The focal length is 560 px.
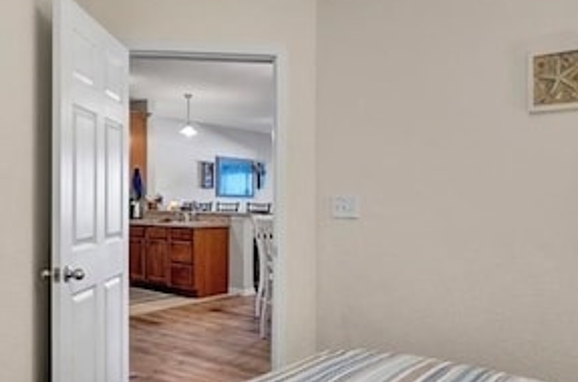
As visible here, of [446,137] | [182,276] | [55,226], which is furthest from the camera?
[182,276]

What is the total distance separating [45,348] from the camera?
217cm

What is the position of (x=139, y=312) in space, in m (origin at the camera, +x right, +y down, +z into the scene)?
(-1.46, 1.20, 5.48)

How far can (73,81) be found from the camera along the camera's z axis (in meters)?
2.11

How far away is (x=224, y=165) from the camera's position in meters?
9.50

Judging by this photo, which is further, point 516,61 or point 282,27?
point 282,27

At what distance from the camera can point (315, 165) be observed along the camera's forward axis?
284cm

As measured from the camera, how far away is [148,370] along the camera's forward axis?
3.70 meters

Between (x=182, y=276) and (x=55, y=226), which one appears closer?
(x=55, y=226)

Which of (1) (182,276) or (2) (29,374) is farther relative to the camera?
(1) (182,276)

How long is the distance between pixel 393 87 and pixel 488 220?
2.48 feet

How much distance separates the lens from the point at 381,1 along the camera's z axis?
264 cm

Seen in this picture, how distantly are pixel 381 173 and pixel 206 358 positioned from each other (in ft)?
6.98

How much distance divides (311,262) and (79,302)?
1142mm

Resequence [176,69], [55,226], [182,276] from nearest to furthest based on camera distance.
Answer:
[55,226], [176,69], [182,276]

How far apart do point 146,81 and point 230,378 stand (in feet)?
11.8

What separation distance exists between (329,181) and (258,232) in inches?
99.4

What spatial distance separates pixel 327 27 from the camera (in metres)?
2.81

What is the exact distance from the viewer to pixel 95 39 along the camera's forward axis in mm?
2306

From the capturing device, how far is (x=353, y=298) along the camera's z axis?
2715 mm

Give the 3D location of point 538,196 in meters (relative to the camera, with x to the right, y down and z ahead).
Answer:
(1.00, 0.02, 2.19)

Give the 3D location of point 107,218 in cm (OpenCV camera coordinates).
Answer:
(-80, 12, 249)

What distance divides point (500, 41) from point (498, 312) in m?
1.13
